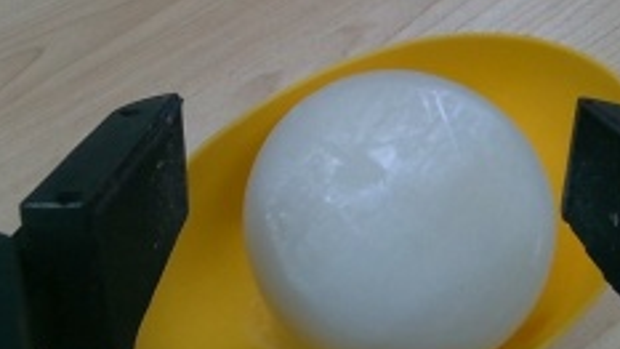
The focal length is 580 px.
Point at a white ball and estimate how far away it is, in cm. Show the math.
Position in the image: (400, 211)
Opposite edges: (246, 226), (552, 226)
Apparent size = 552 - 246 = 306 px
True size ≈ 6.1 cm
Depth = focal length · true size / apparent size = 580 · 6.1 / 306 = 11.6 cm
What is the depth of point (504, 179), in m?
0.12
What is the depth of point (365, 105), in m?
0.12
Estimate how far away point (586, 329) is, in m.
0.16
